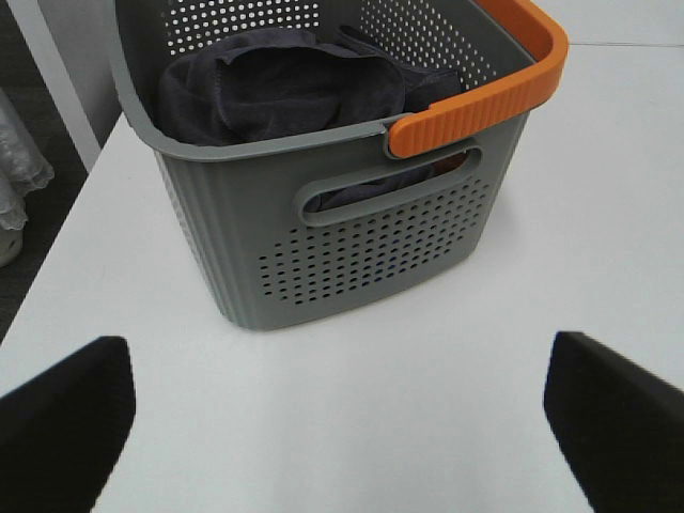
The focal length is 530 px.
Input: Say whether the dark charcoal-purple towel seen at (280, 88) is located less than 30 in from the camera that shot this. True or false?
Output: true
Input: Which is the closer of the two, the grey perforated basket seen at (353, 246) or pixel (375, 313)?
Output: the grey perforated basket seen at (353, 246)
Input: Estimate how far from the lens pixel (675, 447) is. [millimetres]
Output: 80 mm
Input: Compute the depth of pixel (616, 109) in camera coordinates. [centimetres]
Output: 59.4 cm
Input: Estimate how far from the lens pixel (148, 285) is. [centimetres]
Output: 43.6 cm
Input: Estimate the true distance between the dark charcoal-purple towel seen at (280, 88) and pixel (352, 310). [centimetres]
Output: 19.4 cm
